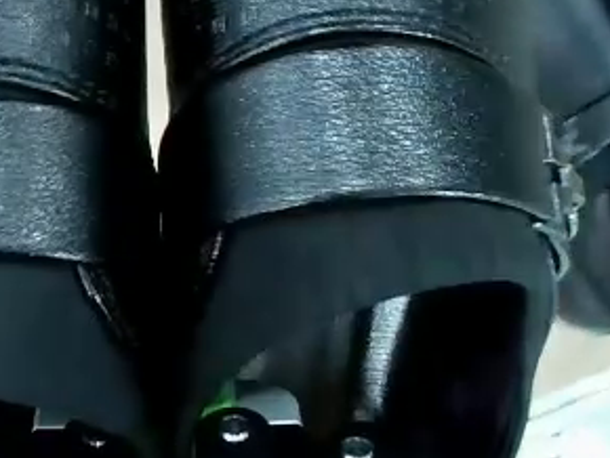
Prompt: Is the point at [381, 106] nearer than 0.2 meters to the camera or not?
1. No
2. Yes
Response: 2.

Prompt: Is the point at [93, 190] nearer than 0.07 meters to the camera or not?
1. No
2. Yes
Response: 1.

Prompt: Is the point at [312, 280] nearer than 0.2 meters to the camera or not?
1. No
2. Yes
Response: 2.

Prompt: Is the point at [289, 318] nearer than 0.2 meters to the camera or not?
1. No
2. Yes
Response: 2.

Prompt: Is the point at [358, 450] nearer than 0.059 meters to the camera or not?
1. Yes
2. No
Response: 2.

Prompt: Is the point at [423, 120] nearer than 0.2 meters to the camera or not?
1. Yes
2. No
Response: 1.

